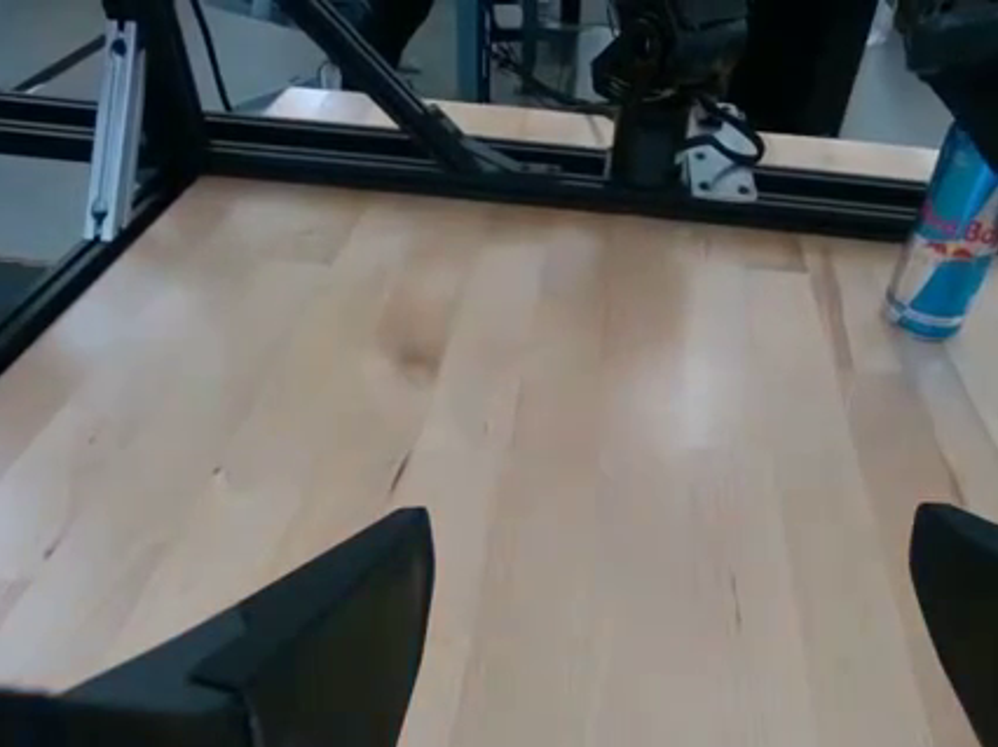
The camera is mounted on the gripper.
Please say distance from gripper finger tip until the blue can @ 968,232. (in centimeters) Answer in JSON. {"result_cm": 41.6}
